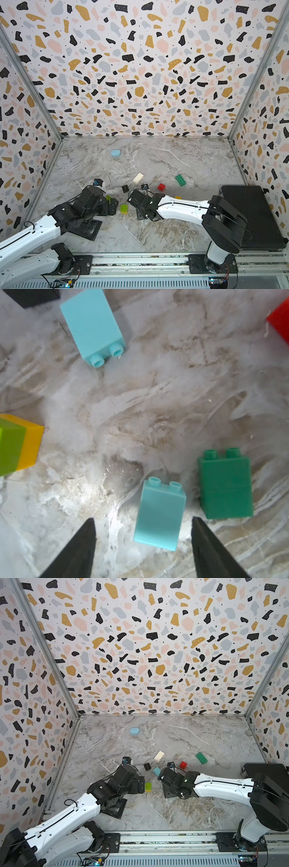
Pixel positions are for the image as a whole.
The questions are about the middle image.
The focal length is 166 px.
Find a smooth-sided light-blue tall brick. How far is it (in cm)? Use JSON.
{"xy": [158, 514], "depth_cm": 11.6}
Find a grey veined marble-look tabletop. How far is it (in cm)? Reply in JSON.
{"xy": [91, 408], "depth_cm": 13.2}
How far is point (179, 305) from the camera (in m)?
0.124
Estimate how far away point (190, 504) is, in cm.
13.1
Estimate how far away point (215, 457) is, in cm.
11.7
